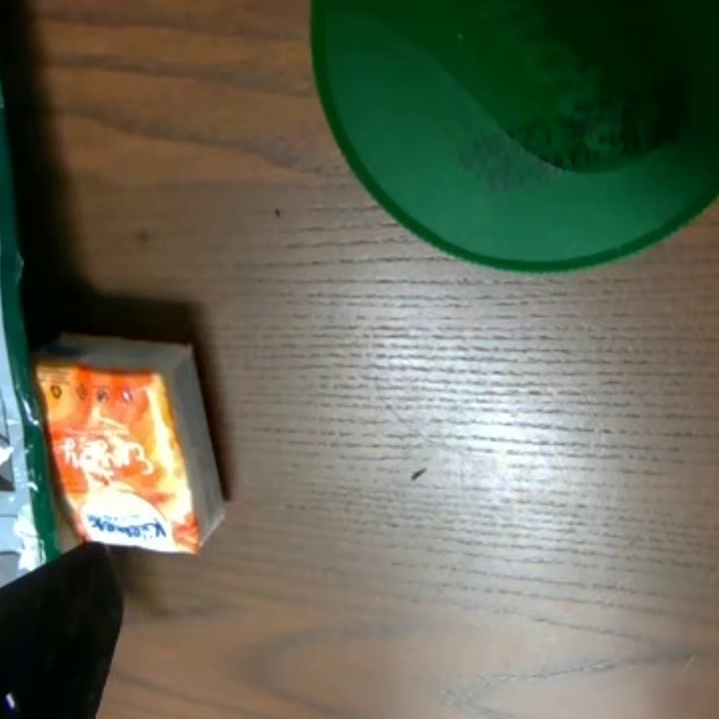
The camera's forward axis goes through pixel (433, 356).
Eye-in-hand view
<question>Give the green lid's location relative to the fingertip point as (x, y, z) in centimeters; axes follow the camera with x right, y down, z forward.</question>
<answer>[1.6, -6.8, -0.3]</answer>
